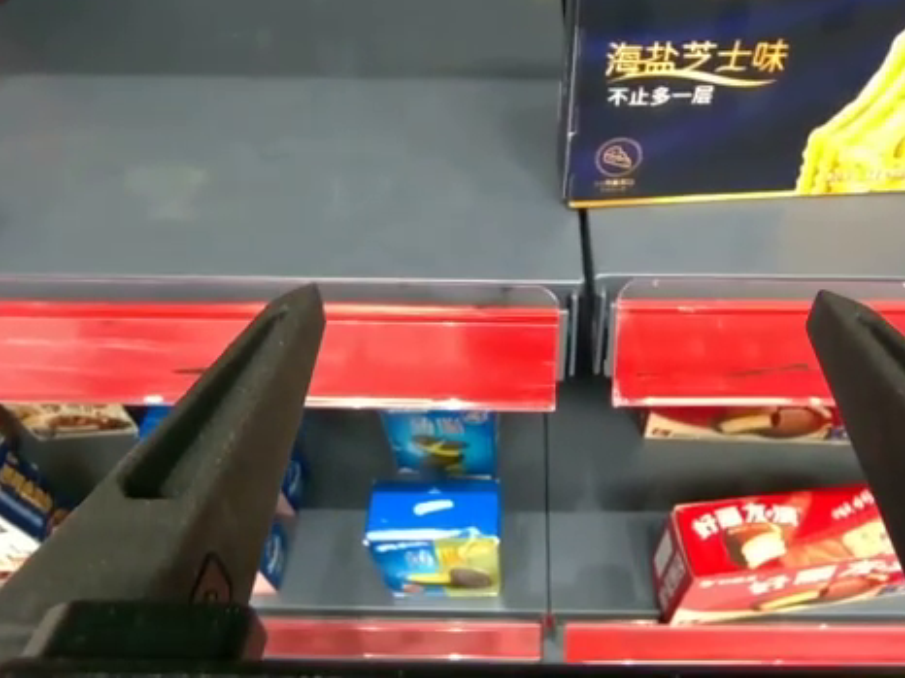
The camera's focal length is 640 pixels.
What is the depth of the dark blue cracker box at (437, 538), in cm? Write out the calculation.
Physical size ≈ 9.4 cm
Endpoints: (366, 538), (498, 538)
Size in the image = 498 − 366 = 132 px
Depth = focal length × physical size ÷ size in the image = 640 × 9.4 ÷ 132 = 45.6 cm
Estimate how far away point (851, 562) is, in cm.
45.4
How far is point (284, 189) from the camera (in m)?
0.258
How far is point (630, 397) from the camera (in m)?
0.226
